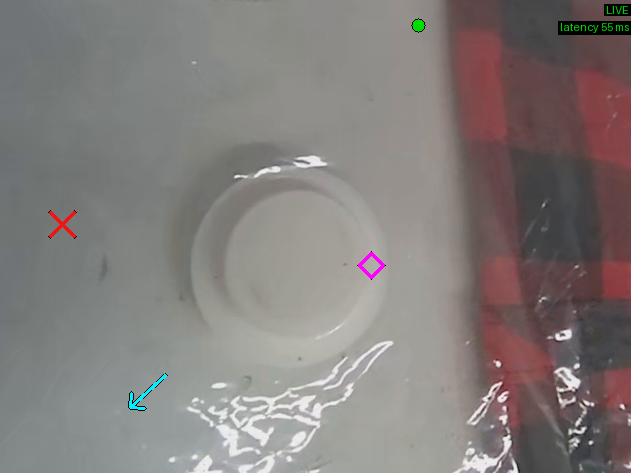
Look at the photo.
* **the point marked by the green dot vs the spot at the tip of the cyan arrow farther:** the point marked by the green dot
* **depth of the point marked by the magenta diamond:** 21 centimetres
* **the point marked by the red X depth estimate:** 19 centimetres
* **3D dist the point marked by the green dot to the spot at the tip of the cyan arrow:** 14 centimetres
